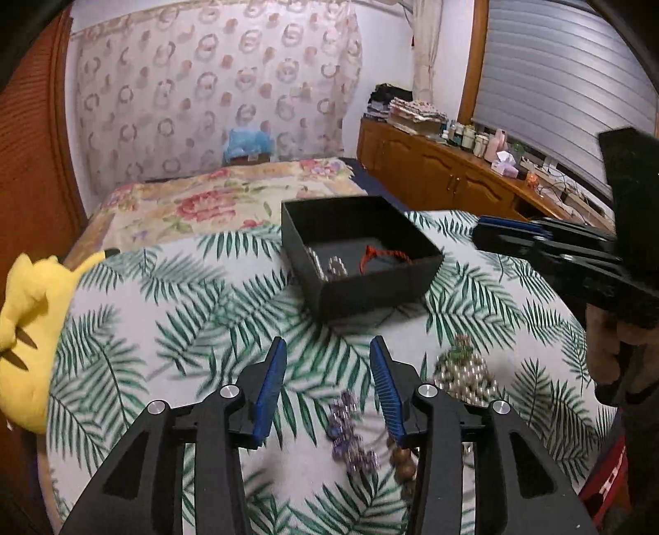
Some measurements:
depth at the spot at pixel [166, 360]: 6.8 in
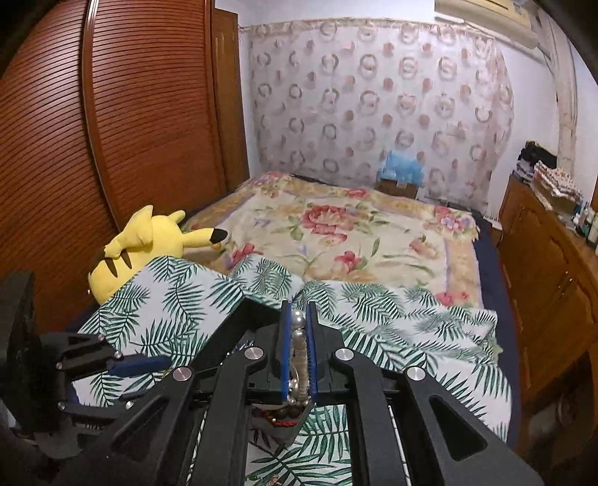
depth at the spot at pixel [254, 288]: 26.7 in
